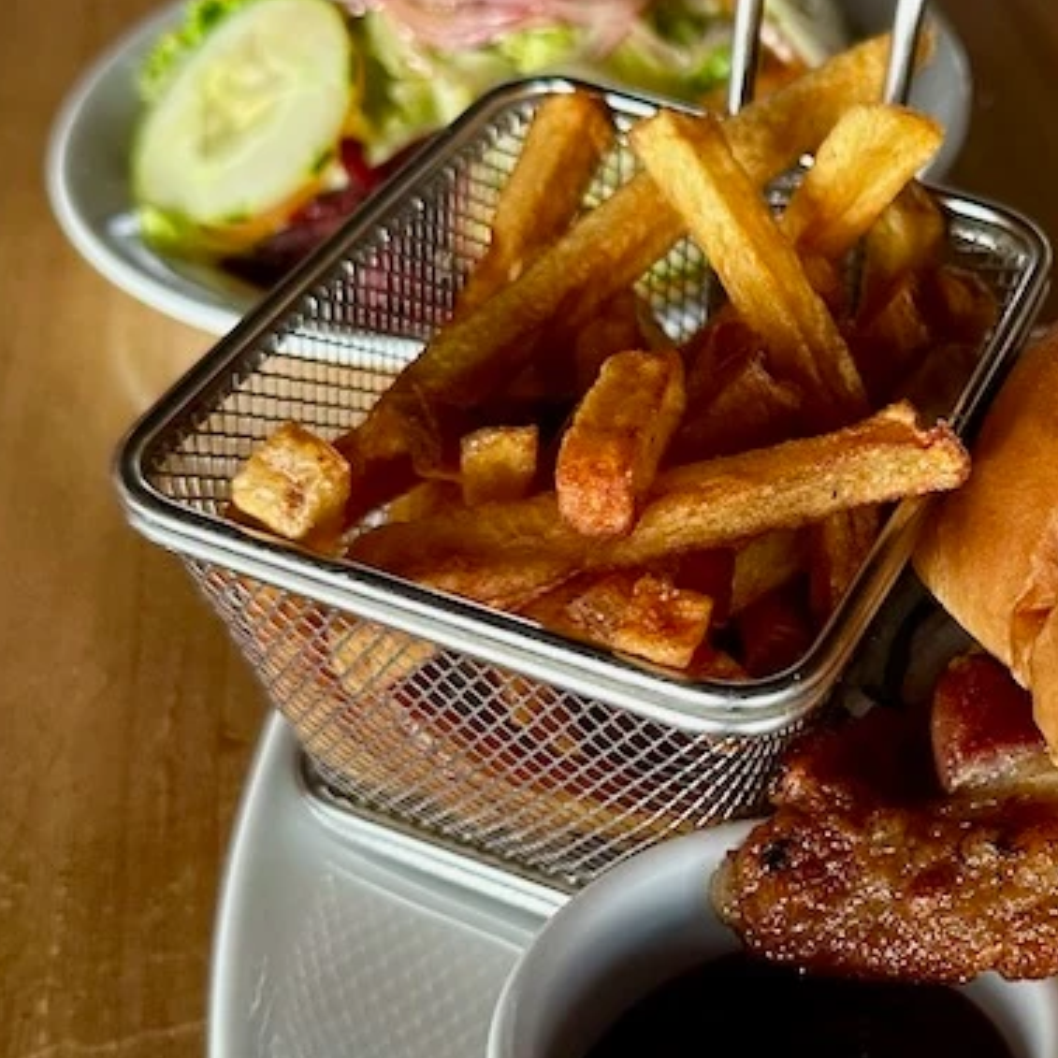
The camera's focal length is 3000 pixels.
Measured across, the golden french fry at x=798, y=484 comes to 1.0 centimeters.
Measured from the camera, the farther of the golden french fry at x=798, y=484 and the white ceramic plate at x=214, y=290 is the white ceramic plate.
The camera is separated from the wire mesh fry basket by 39.4 centimeters.
